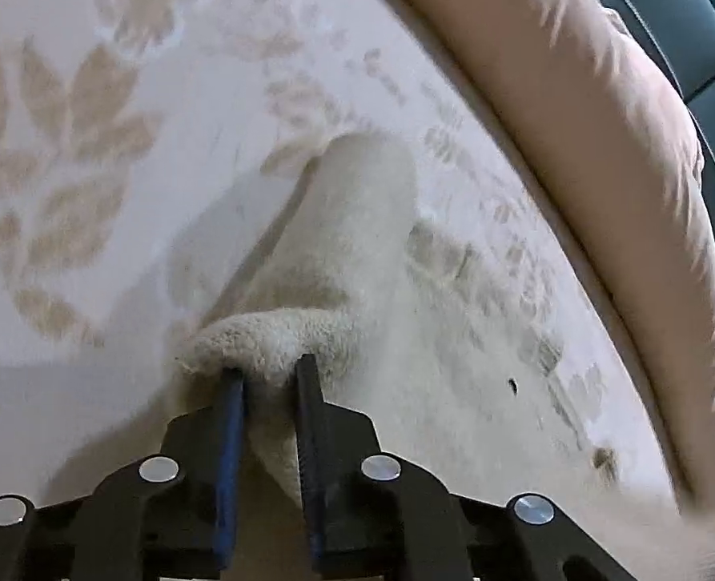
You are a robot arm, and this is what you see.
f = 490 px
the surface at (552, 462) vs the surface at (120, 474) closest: surface at (120, 474)
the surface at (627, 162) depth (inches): 20.2
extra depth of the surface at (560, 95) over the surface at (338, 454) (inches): 16.2
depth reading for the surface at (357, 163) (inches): 8.8
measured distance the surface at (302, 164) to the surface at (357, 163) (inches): 1.3
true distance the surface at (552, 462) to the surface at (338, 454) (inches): 11.7
